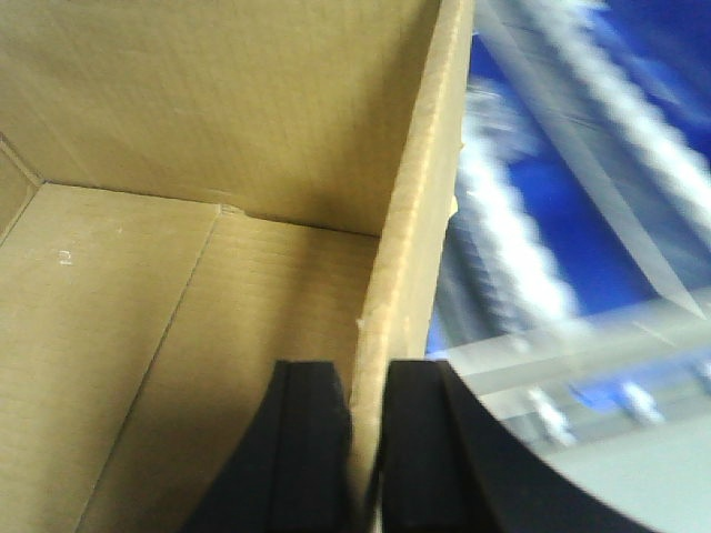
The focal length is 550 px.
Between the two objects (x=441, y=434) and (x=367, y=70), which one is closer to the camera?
(x=441, y=434)

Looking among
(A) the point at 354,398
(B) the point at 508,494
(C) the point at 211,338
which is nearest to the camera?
(B) the point at 508,494

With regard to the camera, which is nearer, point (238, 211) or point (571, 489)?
point (571, 489)

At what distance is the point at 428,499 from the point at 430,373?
0.100 ft

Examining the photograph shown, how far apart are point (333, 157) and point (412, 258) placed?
6.82 inches

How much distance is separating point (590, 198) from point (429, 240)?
284mm

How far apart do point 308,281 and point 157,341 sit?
9.7 cm

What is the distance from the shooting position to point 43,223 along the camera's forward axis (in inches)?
15.05

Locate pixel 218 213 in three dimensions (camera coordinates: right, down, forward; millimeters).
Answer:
(-86, -22, 346)

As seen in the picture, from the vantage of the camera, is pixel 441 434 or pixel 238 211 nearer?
pixel 441 434

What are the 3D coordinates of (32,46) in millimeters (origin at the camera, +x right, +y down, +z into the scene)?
(-168, -105, 288)

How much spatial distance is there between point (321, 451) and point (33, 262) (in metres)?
0.350

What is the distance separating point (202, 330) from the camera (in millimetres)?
330

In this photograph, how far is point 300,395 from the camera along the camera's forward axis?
3.77 inches

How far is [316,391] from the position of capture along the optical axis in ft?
0.316

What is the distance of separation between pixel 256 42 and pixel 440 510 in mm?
217

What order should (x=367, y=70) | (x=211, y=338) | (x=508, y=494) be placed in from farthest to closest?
1. (x=211, y=338)
2. (x=367, y=70)
3. (x=508, y=494)

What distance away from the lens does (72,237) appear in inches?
14.73

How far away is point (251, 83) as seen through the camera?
0.861ft

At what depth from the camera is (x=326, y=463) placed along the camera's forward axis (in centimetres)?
8.1

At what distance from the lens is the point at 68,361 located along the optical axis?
0.321 m

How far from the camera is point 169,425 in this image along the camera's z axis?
0.290m

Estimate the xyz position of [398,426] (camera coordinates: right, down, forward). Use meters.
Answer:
(0.007, 0.029, 0.089)
